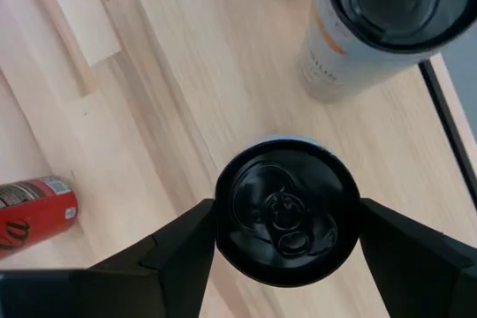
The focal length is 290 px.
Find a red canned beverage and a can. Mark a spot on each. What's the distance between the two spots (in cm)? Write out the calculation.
Red canned beverage: pixel (31, 206), depth ≈ 25.3 cm
Can: pixel (365, 43), depth ≈ 9.2 cm
Offset across the image ≈ 25.1 cm
Depth offset = 25.3 − 9.2 = 16.1 cm
Total distance = √(offset across the image² + depth offset²) = √(25.1² + 16.1²) = 29.8 cm
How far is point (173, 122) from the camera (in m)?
0.293
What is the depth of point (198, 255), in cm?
8.3
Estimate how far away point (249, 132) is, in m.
0.245
